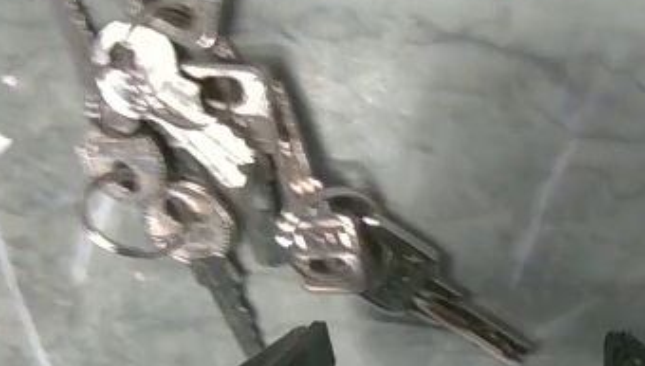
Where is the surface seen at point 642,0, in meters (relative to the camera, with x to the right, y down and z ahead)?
(0.047, -0.027, 0.117)

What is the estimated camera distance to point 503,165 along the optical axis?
0.137 metres

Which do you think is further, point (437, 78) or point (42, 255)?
point (42, 255)

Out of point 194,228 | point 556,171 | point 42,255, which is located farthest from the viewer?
point 42,255

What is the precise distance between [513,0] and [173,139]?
68mm

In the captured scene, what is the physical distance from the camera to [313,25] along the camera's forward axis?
0.140m

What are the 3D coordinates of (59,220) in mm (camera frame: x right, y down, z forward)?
(-52, 8, 181)

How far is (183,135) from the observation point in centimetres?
15.6

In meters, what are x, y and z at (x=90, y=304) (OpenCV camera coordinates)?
(-0.048, 0.026, 0.189)

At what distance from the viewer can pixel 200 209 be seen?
164 mm

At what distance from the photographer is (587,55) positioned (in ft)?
0.407

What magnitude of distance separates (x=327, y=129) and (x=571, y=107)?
43 millimetres

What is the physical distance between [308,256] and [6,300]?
7.8 centimetres

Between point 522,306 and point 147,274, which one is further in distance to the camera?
point 147,274

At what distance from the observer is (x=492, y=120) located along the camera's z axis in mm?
135

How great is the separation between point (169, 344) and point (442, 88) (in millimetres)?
88

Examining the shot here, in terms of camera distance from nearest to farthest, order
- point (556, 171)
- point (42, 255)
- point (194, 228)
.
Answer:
point (556, 171), point (194, 228), point (42, 255)

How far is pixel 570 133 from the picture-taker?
5.13 inches

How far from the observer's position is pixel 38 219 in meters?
0.183

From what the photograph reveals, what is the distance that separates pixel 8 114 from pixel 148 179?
0.101ft

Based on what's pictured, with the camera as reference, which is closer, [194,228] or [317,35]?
[317,35]

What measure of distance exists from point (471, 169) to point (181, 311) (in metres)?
0.074

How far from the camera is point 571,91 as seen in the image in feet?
0.418
